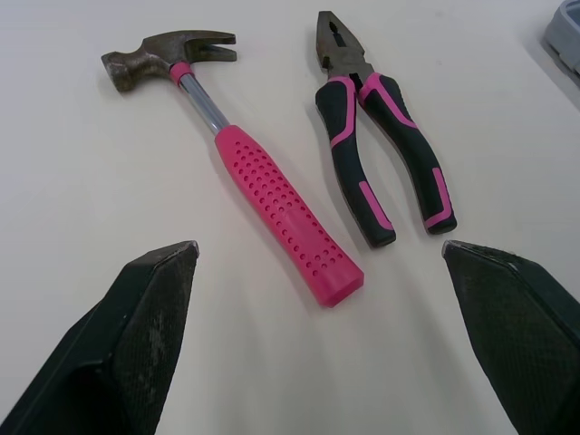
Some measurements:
From the lens, the spot at [410, 326] is about 16.0 centimeters away.
Measured from the camera, the spot at [423, 317] is 16.2 centimeters away.
Of the two, the spot at [394, 329] and the spot at [536, 37], the farther is the spot at [536, 37].
Relative to the camera, the spot at [212, 69] sits at a depth of 21.1 centimeters.
Along the camera's viewing axis, the spot at [321, 81] is 21.3 centimeters out.
The distance between the lens and the spot at [151, 154] is 18.2 centimeters.
